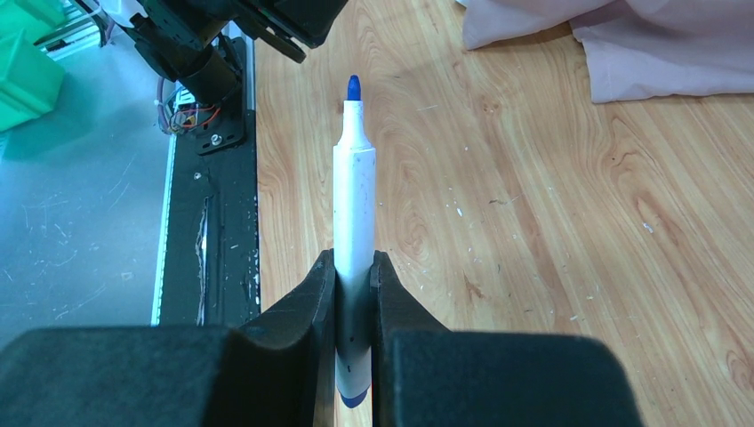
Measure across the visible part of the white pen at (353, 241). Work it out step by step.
Actual size ≈ 1.2 cm
Edges: (334, 241), (373, 241)
Apparent size = 373 − 334 = 39 px
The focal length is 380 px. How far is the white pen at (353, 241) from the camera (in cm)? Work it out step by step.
Depth = focal length × actual size ÷ apparent size = 380 × 1.2 ÷ 39 = 11.7 cm
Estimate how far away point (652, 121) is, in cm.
34.4
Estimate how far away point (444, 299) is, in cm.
33.0
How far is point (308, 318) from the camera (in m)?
0.082
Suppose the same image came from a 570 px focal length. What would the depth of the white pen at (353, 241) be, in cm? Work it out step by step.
Depth = focal length × actual size ÷ apparent size = 570 × 1.2 ÷ 39 = 17.5 cm
